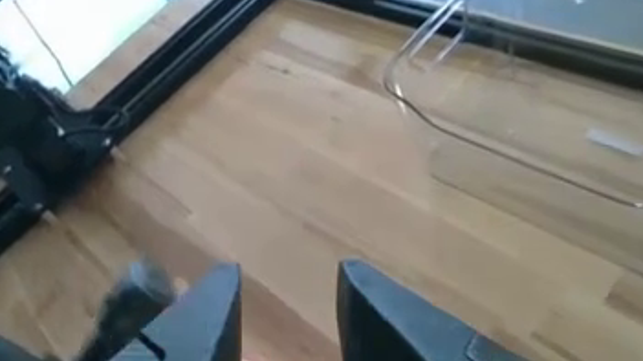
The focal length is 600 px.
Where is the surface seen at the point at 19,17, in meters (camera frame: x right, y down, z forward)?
(-0.496, -0.269, 0.915)

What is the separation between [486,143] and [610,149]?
93 mm

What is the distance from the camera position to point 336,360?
455mm

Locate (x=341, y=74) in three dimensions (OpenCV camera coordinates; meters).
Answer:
(0.019, -0.115, 0.656)

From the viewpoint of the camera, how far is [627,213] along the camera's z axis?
0.463 m

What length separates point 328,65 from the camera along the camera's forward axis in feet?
2.202

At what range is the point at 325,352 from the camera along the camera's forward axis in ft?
1.511

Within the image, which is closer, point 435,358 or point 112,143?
point 435,358

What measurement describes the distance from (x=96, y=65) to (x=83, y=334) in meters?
0.438

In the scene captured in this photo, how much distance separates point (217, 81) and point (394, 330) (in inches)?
26.46

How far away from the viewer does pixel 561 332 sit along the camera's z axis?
423 millimetres

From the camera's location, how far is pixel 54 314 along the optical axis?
565 millimetres

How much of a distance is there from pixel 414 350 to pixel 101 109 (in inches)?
27.79

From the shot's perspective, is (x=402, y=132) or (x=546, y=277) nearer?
(x=546, y=277)

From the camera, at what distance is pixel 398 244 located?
1.649 feet

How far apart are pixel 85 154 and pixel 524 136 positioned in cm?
47.0

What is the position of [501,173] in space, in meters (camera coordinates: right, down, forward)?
(0.145, -0.006, 0.516)

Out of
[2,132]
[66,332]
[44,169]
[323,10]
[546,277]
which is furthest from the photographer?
[323,10]

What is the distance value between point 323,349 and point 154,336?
16.10 inches

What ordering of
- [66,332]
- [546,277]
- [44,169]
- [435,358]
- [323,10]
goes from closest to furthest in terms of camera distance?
[435,358] → [546,277] → [66,332] → [44,169] → [323,10]

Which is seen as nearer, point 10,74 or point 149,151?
point 10,74

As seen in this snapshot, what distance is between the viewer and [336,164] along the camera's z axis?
22.78 inches

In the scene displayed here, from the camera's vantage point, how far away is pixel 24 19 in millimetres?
915
